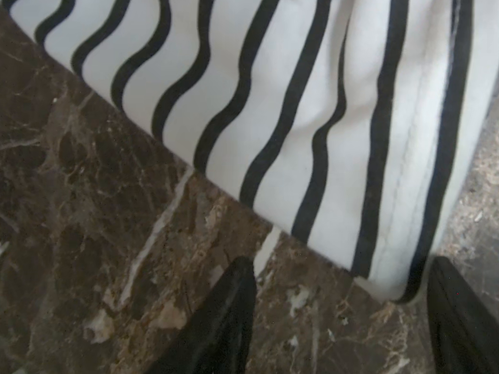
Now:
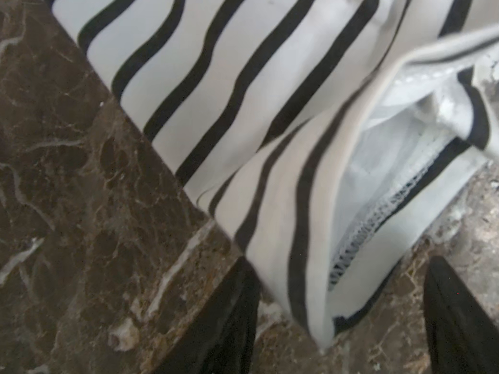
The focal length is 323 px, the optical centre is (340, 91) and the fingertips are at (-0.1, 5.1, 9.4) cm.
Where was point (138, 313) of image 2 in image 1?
[110, 303]
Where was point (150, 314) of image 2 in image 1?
[123, 302]
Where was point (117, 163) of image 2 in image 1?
[76, 157]
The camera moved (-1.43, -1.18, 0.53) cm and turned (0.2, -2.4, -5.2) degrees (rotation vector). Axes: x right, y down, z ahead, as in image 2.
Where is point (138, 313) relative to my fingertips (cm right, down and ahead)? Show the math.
In image 1: (110, 303)
Lens distortion: small
With the camera's turn undone = (110, 303) rotated by (-0.2, 2.4, 5.2) degrees = (112, 278)
Parallax in y = 278 - 313 = -35 px
Pixels from centre = 278 - 91 = 187 px
Depth = (focal length · move down - pixels from centre · move ahead) / parallax = (323 · (-1.18) - 187 · 0.53) / (-35) = (-381.14 - 99.11) / (-35) = -480.25 / (-35) = 13.7 cm
Right of the camera ≈ -8.6 cm
Down from the camera ≈ 8.8 cm
From the fingertips = (right, down, depth) - fingertips = (-8.6, 8.8, 13.7) - (-0.1, 5.1, 9.4) = (-8.5, 3.7, 4.3) cm
If I closed now, would that point be between the fingertips? no
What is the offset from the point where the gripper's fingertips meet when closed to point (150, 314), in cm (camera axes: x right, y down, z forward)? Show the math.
In image 1: (123, 302)
Lens distortion: small
With the camera's turn undone = (123, 302) rotated by (-0.2, 2.4, 5.2) degrees = (124, 278)
Parallax in y = 278 - 314 = -36 px
Pixels from centre = 278 - 91 = 187 px
Depth = (focal length · move down - pixels from centre · move ahead) / parallax = (323 · (-1.18) - 187 · 0.53) / (-36) = (-381.14 - 99.11) / (-36) = -480.25 / (-36) = 13.3 cm
Right of the camera ≈ -7.9 cm
Down from the camera ≈ 8.6 cm
From the fingertips = (right, down, depth) - fingertips = (-7.9, 8.6, 13.3) - (-0.1, 5.1, 9.4) = (-7.8, 3.5, 3.9) cm
If I closed now, would that point be between the fingertips? no
